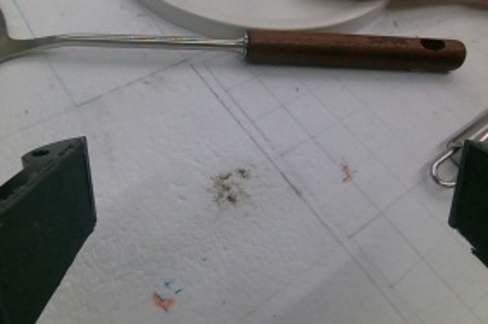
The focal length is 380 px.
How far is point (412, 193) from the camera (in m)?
0.174
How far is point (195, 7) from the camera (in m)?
0.220
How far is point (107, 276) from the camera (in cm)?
14.3
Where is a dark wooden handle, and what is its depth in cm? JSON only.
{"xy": [276, 47], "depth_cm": 20.3}
